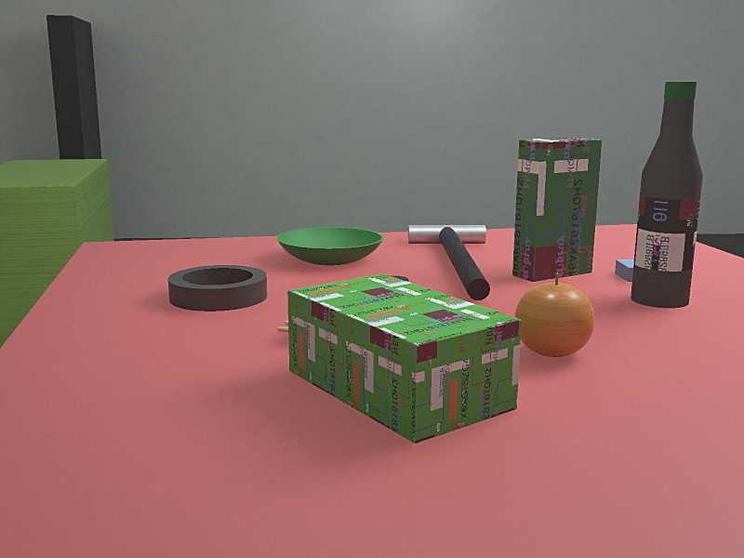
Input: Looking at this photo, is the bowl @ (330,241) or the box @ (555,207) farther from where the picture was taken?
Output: That's the bowl.
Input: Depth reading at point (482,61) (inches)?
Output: Looks like 163.1 inches.
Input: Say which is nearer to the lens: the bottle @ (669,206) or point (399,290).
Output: Should be point (399,290).
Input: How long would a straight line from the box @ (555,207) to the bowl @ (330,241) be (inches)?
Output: They're about 12.6 inches apart.
